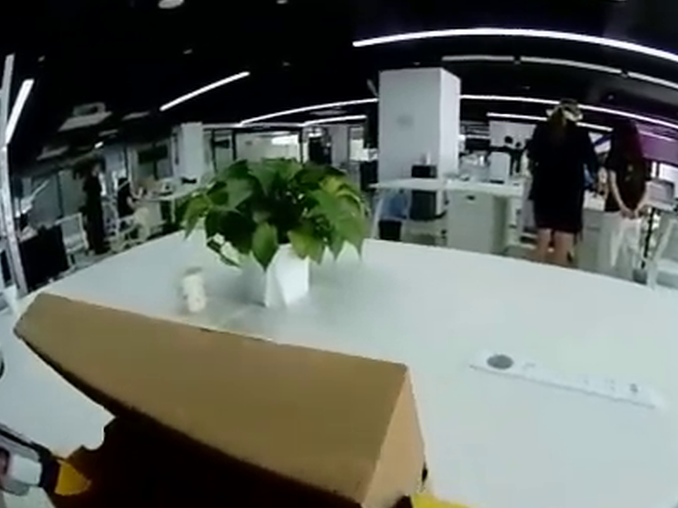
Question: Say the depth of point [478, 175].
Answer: 16.1 ft

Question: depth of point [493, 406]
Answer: 1.3 ft

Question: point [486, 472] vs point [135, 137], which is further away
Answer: point [135, 137]

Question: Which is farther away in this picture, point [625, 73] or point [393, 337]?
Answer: point [625, 73]

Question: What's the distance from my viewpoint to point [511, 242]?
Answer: 10.3 ft

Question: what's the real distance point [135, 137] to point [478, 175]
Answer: 18.3 ft

